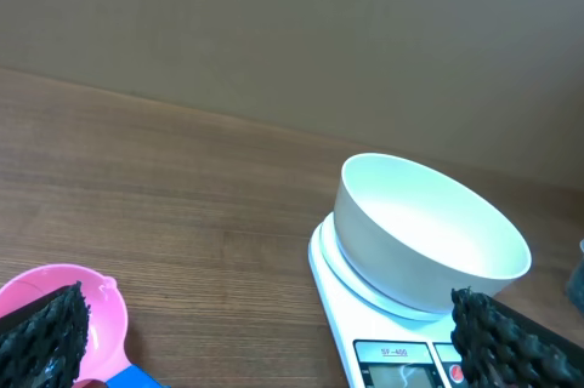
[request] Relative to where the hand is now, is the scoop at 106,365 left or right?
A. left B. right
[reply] A
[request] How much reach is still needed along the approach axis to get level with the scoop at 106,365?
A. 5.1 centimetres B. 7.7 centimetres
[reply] B
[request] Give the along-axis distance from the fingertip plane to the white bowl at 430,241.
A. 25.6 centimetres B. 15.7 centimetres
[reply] A
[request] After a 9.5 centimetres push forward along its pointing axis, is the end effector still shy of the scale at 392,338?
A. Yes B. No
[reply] A
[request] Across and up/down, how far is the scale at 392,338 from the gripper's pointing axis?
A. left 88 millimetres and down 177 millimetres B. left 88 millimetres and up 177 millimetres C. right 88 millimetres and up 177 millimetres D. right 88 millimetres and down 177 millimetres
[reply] D
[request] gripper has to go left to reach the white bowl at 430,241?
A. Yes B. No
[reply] B
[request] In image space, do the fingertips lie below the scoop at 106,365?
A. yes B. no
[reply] B
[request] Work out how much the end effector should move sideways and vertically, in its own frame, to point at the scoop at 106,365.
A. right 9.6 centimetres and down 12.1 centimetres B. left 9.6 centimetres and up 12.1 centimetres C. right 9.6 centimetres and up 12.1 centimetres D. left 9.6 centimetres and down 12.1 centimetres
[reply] D
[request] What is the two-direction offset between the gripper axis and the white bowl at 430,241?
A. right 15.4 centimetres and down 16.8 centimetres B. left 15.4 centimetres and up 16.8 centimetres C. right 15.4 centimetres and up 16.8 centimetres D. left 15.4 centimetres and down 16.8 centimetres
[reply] A
